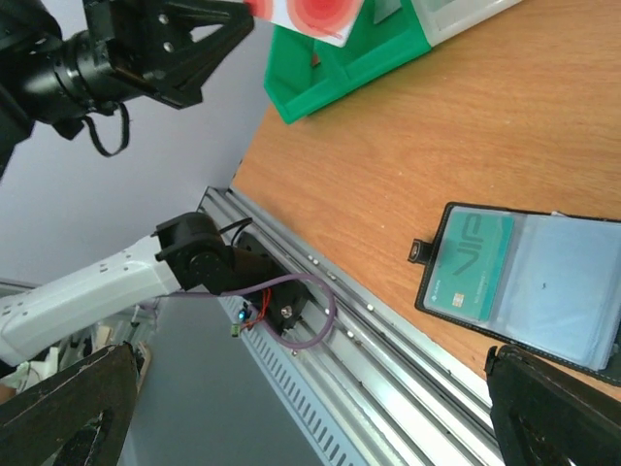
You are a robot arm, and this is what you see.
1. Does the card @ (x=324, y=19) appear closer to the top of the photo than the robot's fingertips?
yes
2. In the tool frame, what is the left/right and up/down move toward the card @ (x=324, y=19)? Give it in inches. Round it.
0 inches right, 3 inches up
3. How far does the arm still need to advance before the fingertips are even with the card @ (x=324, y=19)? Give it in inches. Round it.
~9 inches
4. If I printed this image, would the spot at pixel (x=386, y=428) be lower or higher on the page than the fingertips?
lower
